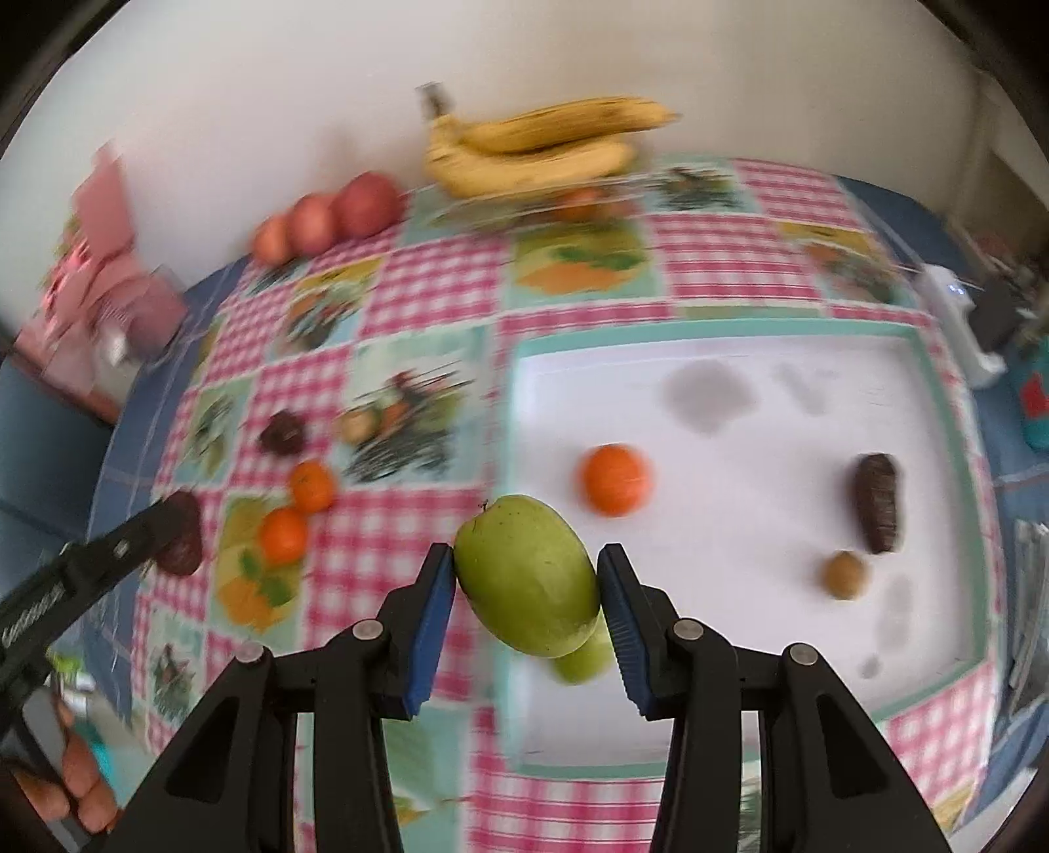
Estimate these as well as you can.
- Someone behind the camera has a finger on the small round brown fruit at (x=846, y=574). Should I tell them to slide it right or left to reach the green mango?
- left
- If the small round brown fruit at (x=846, y=574) stays put and the green mango is nudged so they separate, which way is the green mango nudged, right or left, as the camera sees it?
- left
